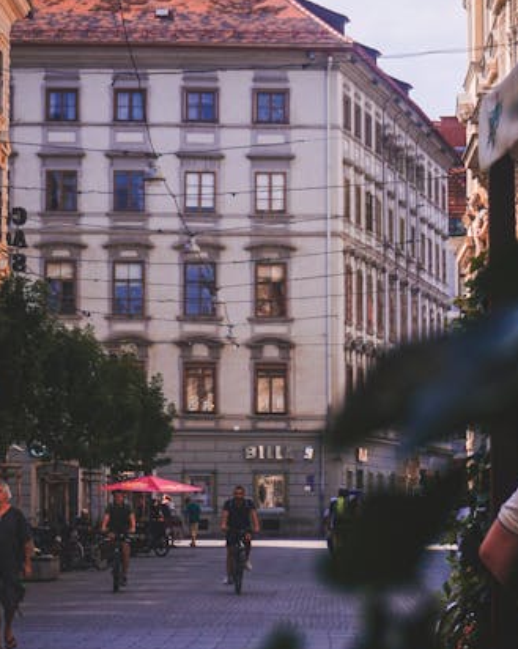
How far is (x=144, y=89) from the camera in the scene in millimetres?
67076

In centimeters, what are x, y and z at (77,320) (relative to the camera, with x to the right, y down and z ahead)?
(-588, -13, 6660)

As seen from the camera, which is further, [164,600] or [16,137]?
[16,137]

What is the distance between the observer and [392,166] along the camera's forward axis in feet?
245

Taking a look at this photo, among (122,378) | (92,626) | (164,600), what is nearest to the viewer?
(92,626)

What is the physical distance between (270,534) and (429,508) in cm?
6616

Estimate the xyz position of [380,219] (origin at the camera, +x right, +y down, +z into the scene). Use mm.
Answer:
(4290, -3703, 72314)

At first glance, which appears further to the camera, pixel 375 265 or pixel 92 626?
pixel 375 265

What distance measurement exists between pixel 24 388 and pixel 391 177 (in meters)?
41.7

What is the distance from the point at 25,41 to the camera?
6632 centimetres

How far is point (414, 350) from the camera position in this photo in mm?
619

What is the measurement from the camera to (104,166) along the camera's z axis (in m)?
67.2

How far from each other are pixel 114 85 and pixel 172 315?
306 inches

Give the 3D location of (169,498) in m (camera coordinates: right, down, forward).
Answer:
(-2.97, 5.75, 67.95)

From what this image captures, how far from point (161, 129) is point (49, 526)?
1074 inches

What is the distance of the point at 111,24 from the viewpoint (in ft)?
221

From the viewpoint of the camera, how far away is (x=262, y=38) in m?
67.0

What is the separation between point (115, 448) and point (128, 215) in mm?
20527

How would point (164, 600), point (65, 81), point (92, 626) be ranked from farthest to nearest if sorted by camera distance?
point (65, 81), point (164, 600), point (92, 626)

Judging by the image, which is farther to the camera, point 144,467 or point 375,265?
point 375,265

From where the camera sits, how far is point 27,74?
6685cm

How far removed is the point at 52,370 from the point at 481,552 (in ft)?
132

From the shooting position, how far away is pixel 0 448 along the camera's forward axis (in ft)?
111
